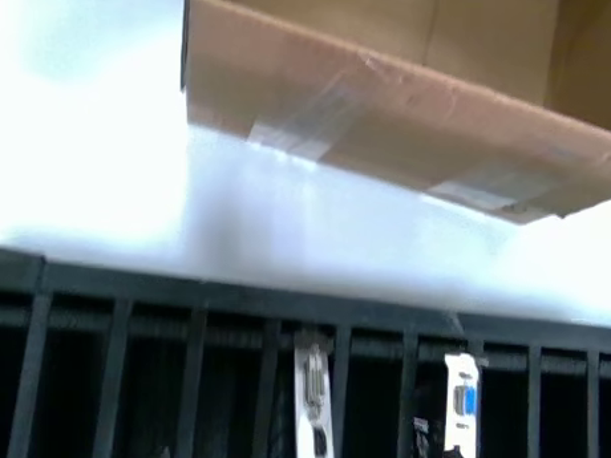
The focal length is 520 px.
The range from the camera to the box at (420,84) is 0.294 m.
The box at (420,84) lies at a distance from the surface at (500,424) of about 0.204 m.
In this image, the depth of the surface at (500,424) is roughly 0.311 m.
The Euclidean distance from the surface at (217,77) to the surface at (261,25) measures 0.068 m.
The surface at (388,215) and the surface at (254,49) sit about 0.196 m from each other.
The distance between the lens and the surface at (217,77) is 0.338 m.
